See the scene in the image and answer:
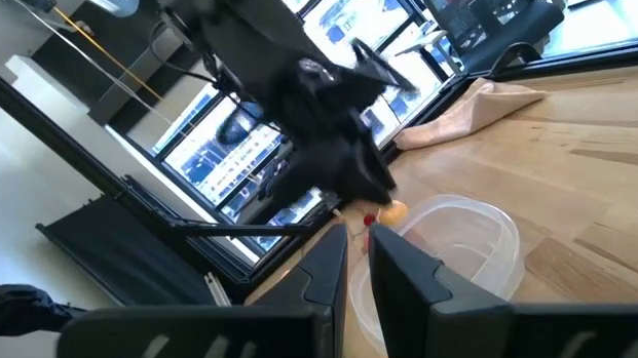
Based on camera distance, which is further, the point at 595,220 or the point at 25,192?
the point at 25,192

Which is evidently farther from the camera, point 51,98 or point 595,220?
point 51,98

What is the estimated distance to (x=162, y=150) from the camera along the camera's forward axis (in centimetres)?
328.9

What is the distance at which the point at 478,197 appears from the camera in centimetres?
43.4

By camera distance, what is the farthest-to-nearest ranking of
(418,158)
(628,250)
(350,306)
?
(418,158)
(350,306)
(628,250)

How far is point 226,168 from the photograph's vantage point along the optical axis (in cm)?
339.0

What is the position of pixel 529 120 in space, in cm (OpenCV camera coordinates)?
(31.6, -8.8, 48.3)

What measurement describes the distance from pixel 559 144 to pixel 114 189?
2.585 feet

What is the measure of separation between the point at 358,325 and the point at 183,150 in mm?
3259

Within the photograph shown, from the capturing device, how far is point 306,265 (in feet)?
0.242

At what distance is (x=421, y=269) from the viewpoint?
0.233ft

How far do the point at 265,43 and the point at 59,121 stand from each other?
340.7 cm

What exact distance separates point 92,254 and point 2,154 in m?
1.072

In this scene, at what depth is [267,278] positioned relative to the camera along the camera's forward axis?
30.42 inches

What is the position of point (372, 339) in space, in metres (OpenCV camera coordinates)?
(0.059, 0.177, 0.362)

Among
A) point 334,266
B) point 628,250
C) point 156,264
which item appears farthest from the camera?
point 156,264

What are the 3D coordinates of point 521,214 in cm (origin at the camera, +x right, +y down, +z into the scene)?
(22.1, 3.9, 35.2)

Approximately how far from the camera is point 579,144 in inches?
14.50

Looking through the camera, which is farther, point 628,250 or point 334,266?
point 628,250

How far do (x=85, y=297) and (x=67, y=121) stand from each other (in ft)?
5.121

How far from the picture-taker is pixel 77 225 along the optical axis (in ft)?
7.990

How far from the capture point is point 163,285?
98.93 inches

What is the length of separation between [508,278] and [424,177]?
13.18 inches
